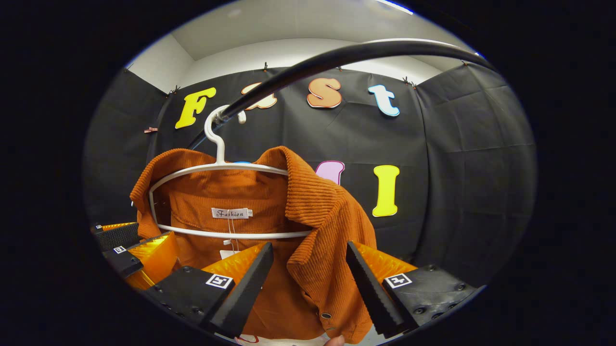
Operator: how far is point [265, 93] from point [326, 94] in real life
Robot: Roughly 78.1 cm in a straight line.
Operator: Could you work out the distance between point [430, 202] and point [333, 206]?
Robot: approx 86.9 cm
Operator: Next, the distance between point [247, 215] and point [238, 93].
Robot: It comes to 89.7 cm.
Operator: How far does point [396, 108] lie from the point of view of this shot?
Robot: Approximately 78.5 cm.
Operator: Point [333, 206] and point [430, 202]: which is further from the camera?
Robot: It would be point [430, 202].
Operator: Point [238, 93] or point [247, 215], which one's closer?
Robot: The nearer one is point [247, 215].
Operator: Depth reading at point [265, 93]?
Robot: I'd estimate 12.7 cm.
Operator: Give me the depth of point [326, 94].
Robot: Maybe 75.8 cm.
